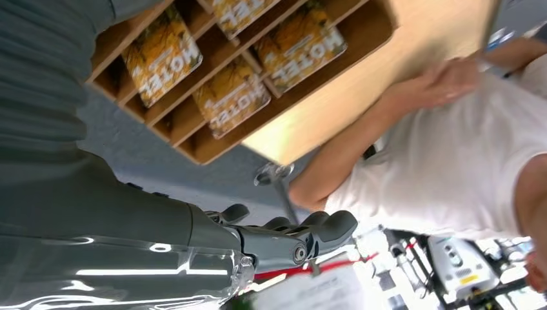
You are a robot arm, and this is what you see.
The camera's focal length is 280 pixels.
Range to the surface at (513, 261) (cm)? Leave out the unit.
147.4
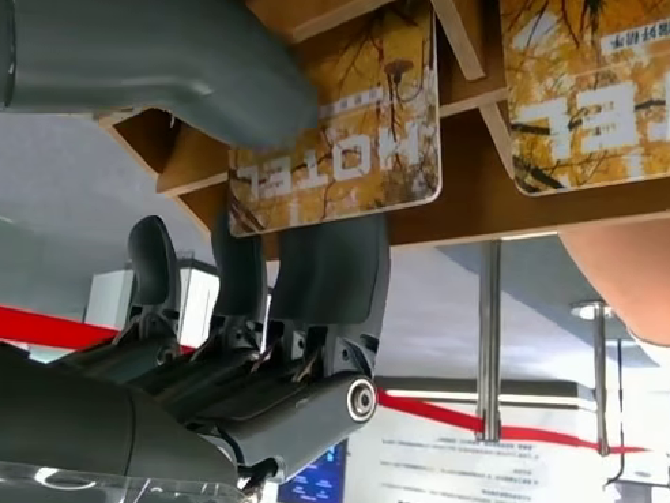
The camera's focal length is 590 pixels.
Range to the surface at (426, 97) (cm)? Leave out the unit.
11.0
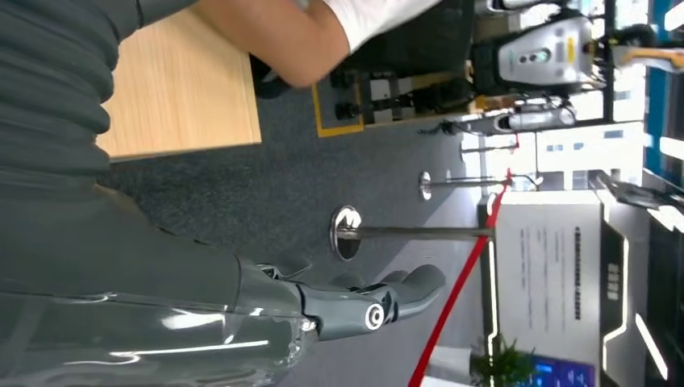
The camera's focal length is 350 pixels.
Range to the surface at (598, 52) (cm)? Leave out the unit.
138.1
